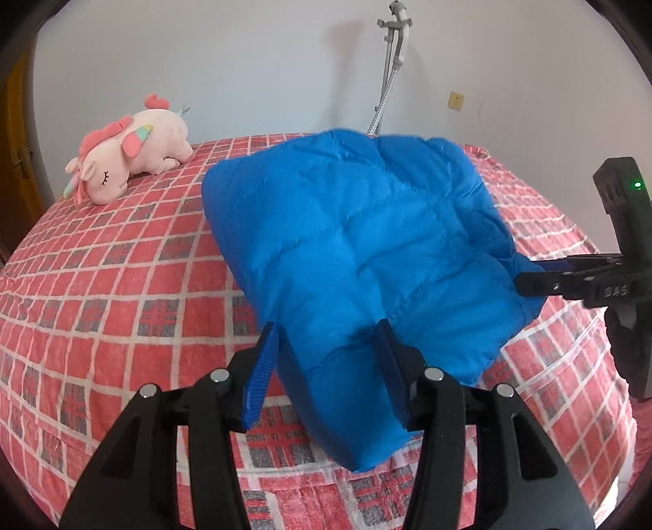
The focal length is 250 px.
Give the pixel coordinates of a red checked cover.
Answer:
(101,285)

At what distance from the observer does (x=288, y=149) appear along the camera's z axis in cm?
21.3

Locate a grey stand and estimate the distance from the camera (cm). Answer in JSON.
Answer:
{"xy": [391, 65], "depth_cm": 69.1}

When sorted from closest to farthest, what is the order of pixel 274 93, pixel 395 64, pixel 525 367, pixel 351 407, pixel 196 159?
pixel 351 407 < pixel 525 367 < pixel 196 159 < pixel 395 64 < pixel 274 93

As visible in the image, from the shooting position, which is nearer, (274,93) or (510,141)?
(274,93)

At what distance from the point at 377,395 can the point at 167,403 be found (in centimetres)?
8.3

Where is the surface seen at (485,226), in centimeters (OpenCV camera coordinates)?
(12.2, -3.2, 16.4)

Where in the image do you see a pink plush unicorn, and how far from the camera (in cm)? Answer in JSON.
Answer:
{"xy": [130, 151], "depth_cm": 31.6}

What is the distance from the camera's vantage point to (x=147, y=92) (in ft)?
2.188

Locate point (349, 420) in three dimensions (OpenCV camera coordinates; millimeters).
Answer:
(9, 65, 92)

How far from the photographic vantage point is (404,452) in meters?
0.126

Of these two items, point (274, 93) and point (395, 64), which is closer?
point (395, 64)

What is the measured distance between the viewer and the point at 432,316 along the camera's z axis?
0.124 meters

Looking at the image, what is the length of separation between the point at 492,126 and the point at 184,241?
1.584 metres

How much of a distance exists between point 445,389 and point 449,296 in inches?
3.01

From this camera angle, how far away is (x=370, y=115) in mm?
988

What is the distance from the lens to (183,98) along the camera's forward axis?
2.464 ft

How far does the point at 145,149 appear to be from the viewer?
35.8cm

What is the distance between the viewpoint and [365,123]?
1.014 meters

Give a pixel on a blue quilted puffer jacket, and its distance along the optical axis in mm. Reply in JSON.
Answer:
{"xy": [359, 252], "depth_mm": 142}

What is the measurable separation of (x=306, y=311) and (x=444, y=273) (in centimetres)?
8.5
